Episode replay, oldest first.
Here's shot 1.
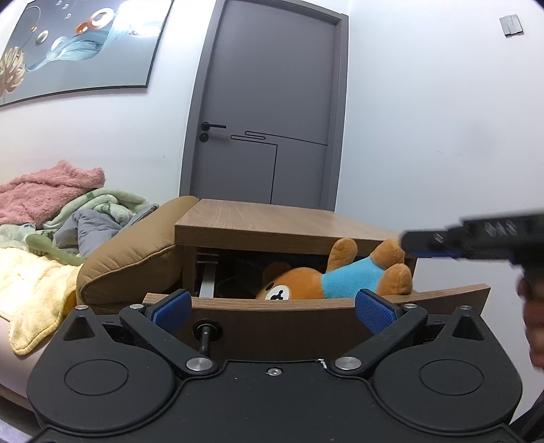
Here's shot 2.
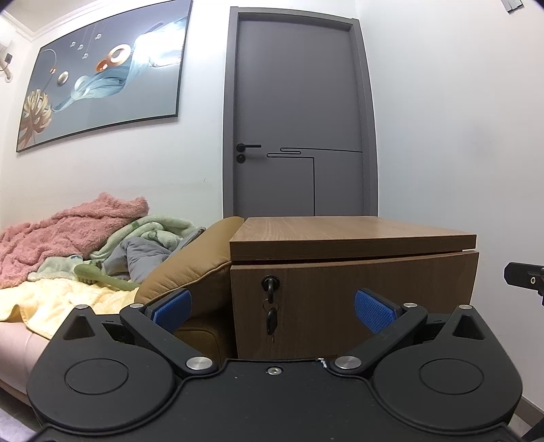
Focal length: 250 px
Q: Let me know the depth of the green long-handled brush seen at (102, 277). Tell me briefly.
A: Looks like 59.1 centimeters.
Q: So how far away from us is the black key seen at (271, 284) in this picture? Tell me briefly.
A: The black key seen at (271, 284) sits about 30.1 centimeters away.
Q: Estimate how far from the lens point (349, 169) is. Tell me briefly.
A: Point (349, 169) sits about 152.6 centimeters away.
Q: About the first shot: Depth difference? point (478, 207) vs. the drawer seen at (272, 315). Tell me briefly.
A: Around 43.4 centimeters, I think.
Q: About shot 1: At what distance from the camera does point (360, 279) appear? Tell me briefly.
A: Estimated at 26.4 centimeters.
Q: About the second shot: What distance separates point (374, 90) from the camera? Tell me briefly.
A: 136.2 centimeters, roughly.
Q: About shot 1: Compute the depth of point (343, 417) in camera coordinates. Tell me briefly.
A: 4.1 centimeters, roughly.
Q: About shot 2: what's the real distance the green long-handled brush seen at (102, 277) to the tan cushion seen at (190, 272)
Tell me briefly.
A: Around 48.8 centimeters, point to point.
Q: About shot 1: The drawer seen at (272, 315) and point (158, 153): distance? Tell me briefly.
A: About 132.5 centimeters apart.
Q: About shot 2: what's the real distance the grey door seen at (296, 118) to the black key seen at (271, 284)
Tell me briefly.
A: ~136.7 centimeters
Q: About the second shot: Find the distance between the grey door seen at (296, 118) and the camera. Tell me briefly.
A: The depth is 144.9 centimeters.
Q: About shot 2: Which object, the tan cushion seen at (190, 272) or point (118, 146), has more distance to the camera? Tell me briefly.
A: I'd go with point (118, 146).
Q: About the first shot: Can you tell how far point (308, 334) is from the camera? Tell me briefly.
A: Looks like 19.0 centimeters.
